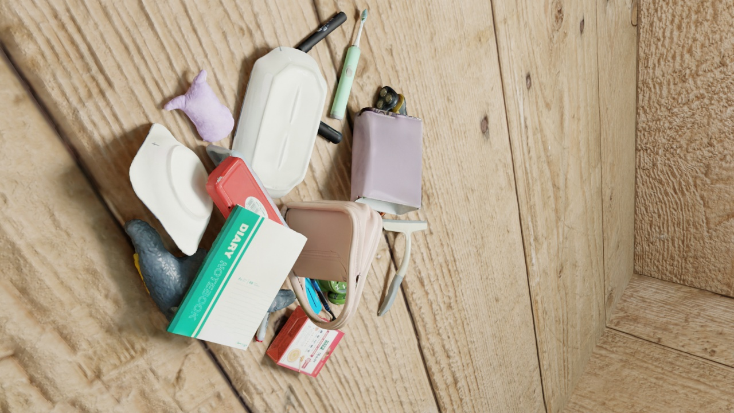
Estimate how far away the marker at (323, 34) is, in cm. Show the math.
Edge pixels: (299, 50), (344, 13)
Physical size parallel to the image plane ≈ 10.8 cm
Size in the image = √((344 − 299)² + (50 − 13)²) = 58 px
Focal length ≈ 530 px
Distance = focal length × physical size / size in the image = 530 × 10.8 / 58 = 98.7 cm
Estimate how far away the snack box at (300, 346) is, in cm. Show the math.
Edge pixels: (301, 307), (269, 357)
Physical size parallel to the image plane ≈ 12.0 cm
Size in the image = √((301 − 269)² + (357 − 307)²) = 59 px
Distance = focal length × physical size / size in the image = 530 × 12.0 / 59 = 107.8 cm
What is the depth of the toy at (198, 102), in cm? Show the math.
Edge pixels: (187, 89), (229, 134)
Physical size parallel to the image plane ≈ 9.5 cm
Size in the image = √((229 − 187)² + (134 − 89)²) = 62 px
Distance = focal length × physical size / size in the image = 530 × 9.5 / 62 = 81.2 cm
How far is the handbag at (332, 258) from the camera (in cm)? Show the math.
Edge pixels: (331, 200), (331, 330)
Physical size parallel to the image plane ≈ 23.4 cm
Size in the image = 330 − 200 = 130 px
Distance = focal length × physical size / size in the image = 530 × 23.4 / 130 = 95.4 cm
